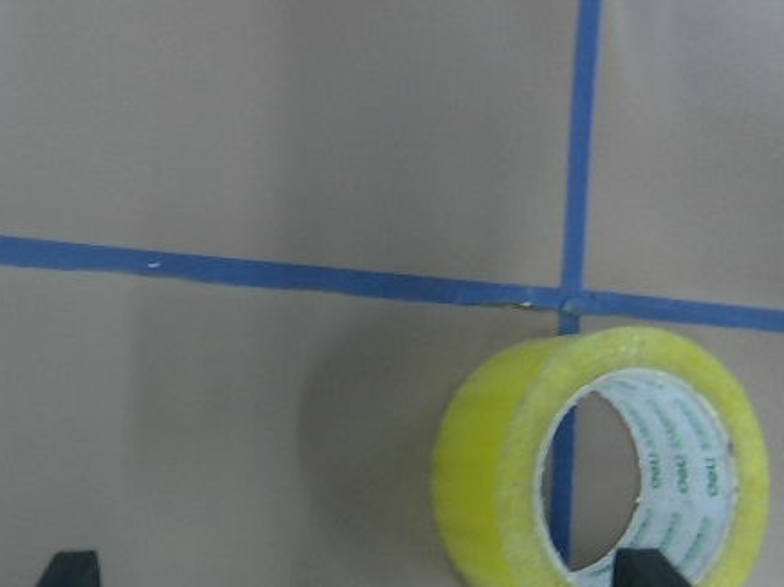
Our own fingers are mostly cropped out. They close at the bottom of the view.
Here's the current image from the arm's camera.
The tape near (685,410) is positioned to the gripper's right.
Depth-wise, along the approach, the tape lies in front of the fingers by 153 millimeters.
